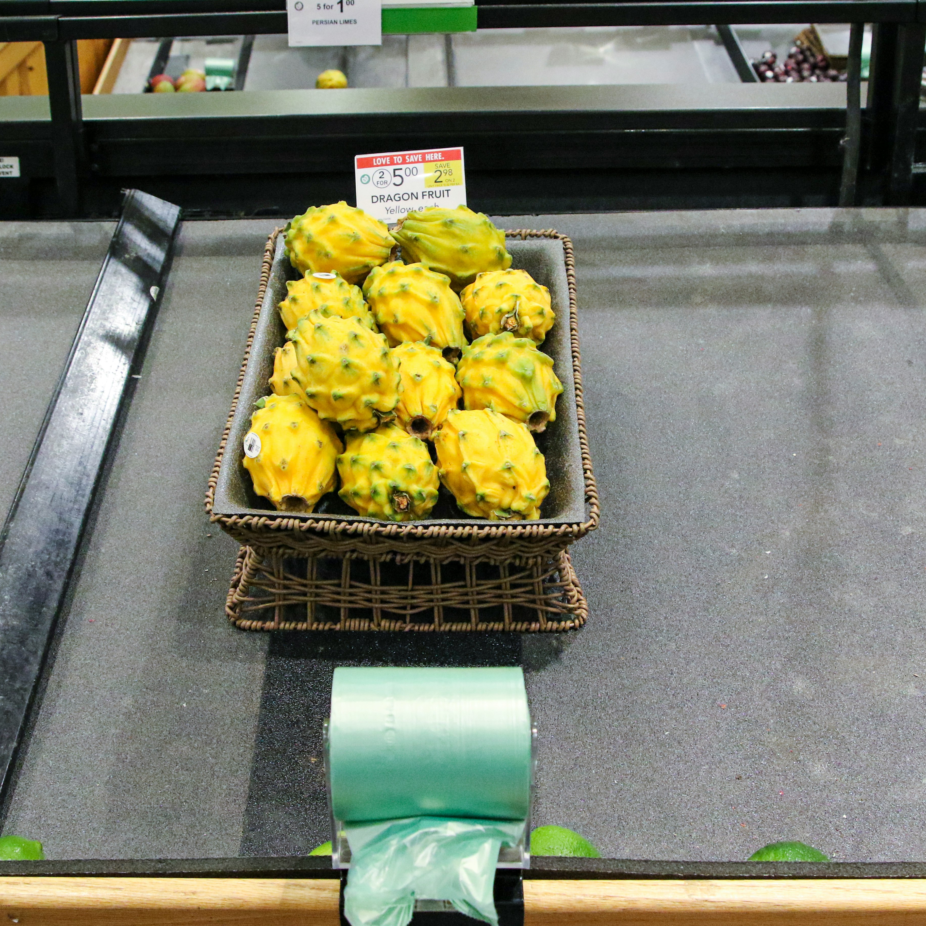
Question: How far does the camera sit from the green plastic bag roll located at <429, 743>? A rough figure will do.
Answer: 107 cm

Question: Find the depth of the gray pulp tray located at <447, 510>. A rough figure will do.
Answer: 146 cm

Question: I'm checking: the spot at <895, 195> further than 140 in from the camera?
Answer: No

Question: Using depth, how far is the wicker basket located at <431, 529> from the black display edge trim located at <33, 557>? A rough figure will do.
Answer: 38 cm

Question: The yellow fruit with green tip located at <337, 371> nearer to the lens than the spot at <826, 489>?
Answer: Yes

